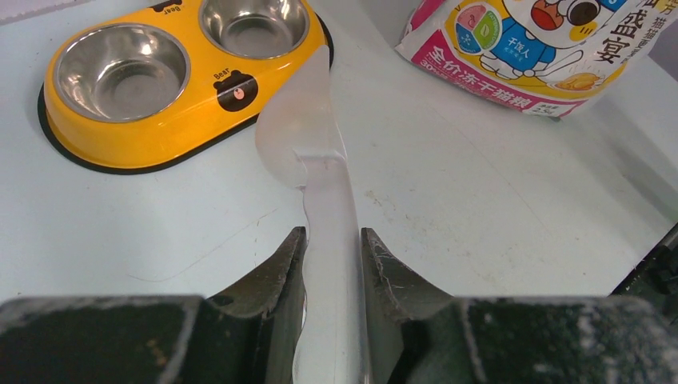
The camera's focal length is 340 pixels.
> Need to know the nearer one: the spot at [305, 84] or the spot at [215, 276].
spot at [305, 84]
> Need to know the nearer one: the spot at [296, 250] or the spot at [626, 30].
spot at [296, 250]
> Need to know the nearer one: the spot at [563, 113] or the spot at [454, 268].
spot at [454, 268]
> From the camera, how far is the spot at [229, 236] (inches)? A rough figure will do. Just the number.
15
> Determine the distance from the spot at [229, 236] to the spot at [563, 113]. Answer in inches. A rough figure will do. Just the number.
19
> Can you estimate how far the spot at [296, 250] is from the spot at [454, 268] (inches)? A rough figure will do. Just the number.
13
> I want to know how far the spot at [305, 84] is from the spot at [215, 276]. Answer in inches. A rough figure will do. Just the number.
10
